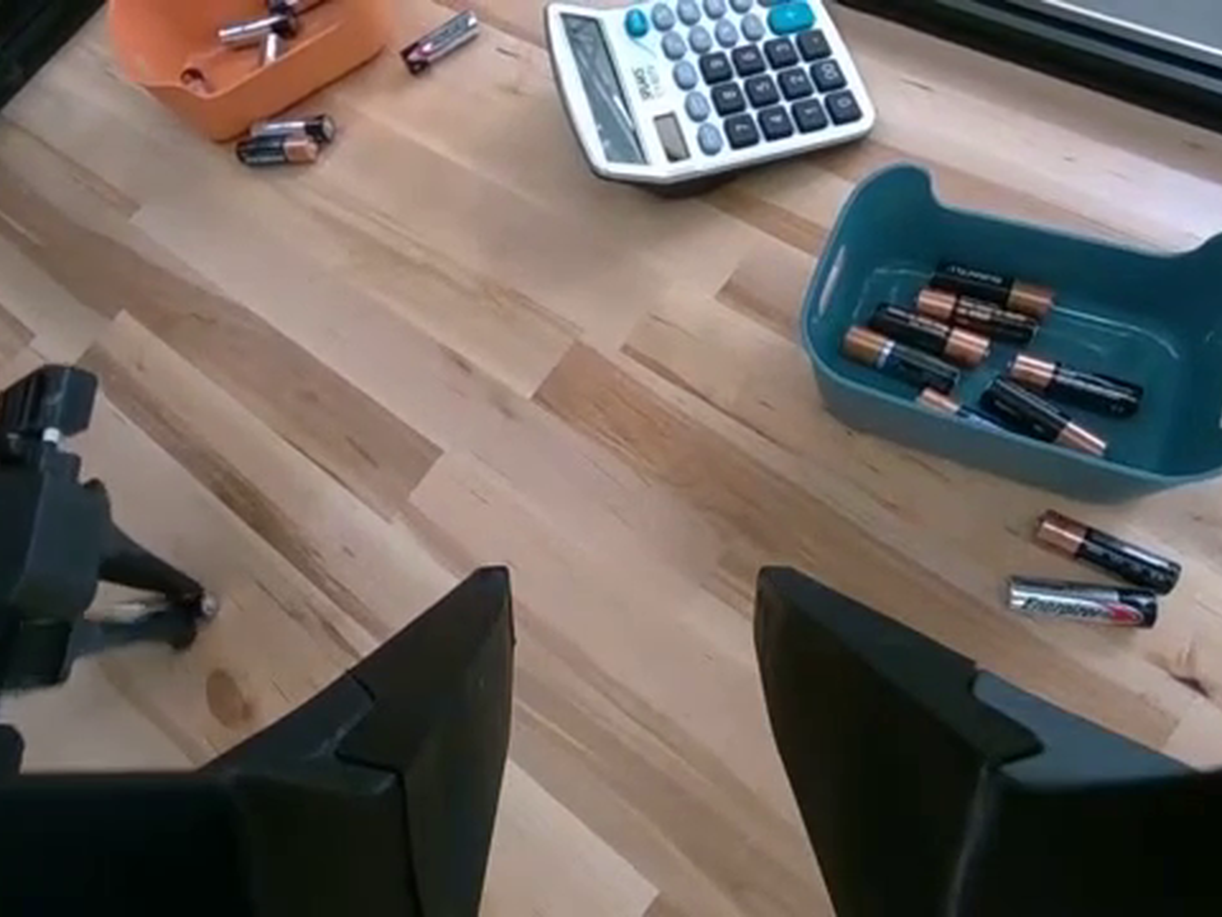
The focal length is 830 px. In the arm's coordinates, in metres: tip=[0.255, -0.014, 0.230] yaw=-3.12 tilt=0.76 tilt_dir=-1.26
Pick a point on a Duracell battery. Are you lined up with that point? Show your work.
Duracell battery: pixel (1121, 559)
Going straight down, the gripper lands at: (754, 719)
Offset right in the picture ≈ 0.141 m
Offset up in the picture ≈ 0.054 m
Picture right, in the arm's axes = (cos(yaw), sin(yaw)) = (cos(-3.12), sin(-3.12)) = (-1.000, -0.022)
Picture up, in the arm's axes = (-sin(yaw), cos(yaw)) = (0.022, -1.000)
Move = offset right × picture right + offset up × picture up = 0.141 × (-1.000, -0.022) + 0.054 × (0.022, -1.000) = (-0.140, -0.057) m
Target = tip + move = (0.255, -0.014) + (-0.140, -0.057) = (0.115, -0.071) m
Distance to move = √((-0.140)² + (-0.057)²) = 0.151 m
Lined up (within 0.02 m)? 0.151 ≥ 0.02, so no
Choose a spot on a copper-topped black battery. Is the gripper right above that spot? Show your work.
Copper-topped black battery: pixel (905, 327)
Going straight down, the gripper lands at: (754, 719)
Offset right in the picture ≈ 0.077 m
Offset up in the picture ≈ 0.160 m
Picture right, in the arm's axes = (cos(yaw), sin(yaw)) = (cos(-3.12), sin(-3.12)) = (-1.000, -0.022)
Picture up, in the arm's axes = (-sin(yaw), cos(yaw)) = (0.022, -1.000)
Move = offset right × picture right + offset up × picture up = 0.077 × (-1.000, -0.022) + 0.160 × (0.022, -1.000) = (-0.073, -0.162) m
Target = tip + move = (0.255, -0.014) + (-0.073, -0.162) = (0.182, -0.176) m
Distance to move = √((-0.073)² + (-0.162)²) = 0.178 m
Lined up (within 0.02 m)? 0.178 ≥ 0.02, so no
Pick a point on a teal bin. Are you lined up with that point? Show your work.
Teal bin: pixel (1159, 319)
Going straight down, the gripper lands at: (754, 719)
Offset right in the picture ≈ 0.176 m
Offset up in the picture ≈ 0.153 m
Picture right, in the arm's axes = (cos(yaw), sin(yaw)) = (cos(-3.12), sin(-3.12)) = (-1.000, -0.022)
Picture up, in the arm's axes = (-sin(yaw), cos(yaw)) = (0.022, -1.000)
Move = offset right × picture right + offset up × picture up = 0.176 × (-1.000, -0.022) + 0.153 × (0.022, -1.000) = (-0.173, -0.157) m
Target = tip + move = (0.255, -0.014) + (-0.173, -0.157) = (0.082, -0.171) m
Distance to move = √((-0.173)² + (-0.157)²) = 0.234 m
Lined up (within 0.02 m)? 0.234 ≥ 0.02, so no
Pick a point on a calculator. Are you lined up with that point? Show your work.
Calculator: pixel (709, 85)
Going straight down, the gripper lands at: (754, 719)
Offset right in the picture ≈ 0.004 m
Offset up in the picture ≈ 0.304 m
Picture right, in the arm's axes = (cos(yaw), sin(yaw)) = (cos(-3.12), sin(-3.12)) = (-1.000, -0.022)
Picture up, in the arm's axes = (-sin(yaw), cos(yaw)) = (0.022, -1.000)
Move = offset right × picture right + offset up × picture up = 0.004 × (-1.000, -0.022) + 0.304 × (0.022, -1.000) = (0.003, -0.304) m
Target = tip + move = (0.255, -0.014) + (0.003, -0.304) = (0.258, -0.318) m
Distance to move = √(0.003² + (-0.304)²) = 0.304 m
Lined up (within 0.02 m)? 0.304 ≥ 0.02, so no
